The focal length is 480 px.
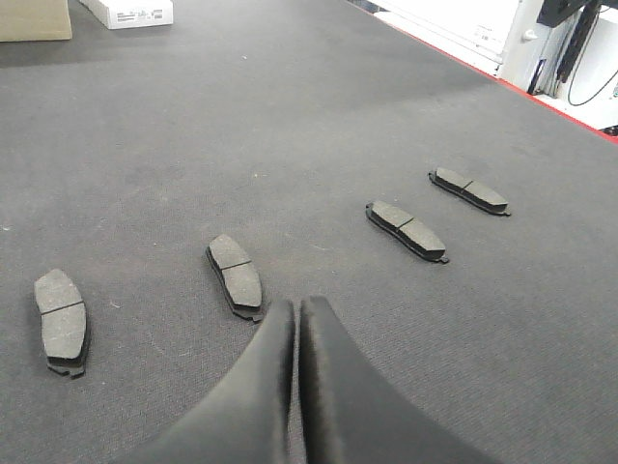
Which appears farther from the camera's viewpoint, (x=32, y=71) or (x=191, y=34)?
(x=191, y=34)

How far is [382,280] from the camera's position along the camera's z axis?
0.48m

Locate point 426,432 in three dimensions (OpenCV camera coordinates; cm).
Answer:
(1.9, 3.1, 6.8)

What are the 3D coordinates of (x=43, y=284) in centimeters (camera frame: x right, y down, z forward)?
(-21.7, 6.4, 41.9)

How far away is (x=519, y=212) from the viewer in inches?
23.97

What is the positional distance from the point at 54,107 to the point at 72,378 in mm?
473

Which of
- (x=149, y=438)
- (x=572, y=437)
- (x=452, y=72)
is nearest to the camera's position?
(x=149, y=438)

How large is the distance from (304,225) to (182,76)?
44.3 centimetres

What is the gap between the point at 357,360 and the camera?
0.09m

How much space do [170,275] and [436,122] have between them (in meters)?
0.54

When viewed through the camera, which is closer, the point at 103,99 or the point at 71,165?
the point at 71,165

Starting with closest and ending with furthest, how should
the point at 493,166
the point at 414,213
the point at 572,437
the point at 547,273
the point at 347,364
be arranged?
the point at 347,364 → the point at 572,437 → the point at 547,273 → the point at 414,213 → the point at 493,166

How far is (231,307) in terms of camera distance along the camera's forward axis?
43.2cm

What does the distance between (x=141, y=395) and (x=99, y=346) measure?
0.194ft

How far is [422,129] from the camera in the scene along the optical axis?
771mm

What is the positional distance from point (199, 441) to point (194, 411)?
0.01 meters

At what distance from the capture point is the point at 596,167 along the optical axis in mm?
724

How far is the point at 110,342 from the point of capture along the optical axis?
0.39 metres

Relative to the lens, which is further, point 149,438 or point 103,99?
point 103,99

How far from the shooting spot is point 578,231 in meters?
0.59

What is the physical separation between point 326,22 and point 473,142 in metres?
0.61

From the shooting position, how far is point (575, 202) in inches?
25.19

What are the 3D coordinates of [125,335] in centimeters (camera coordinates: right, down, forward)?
(-14.1, 10.4, 40.1)
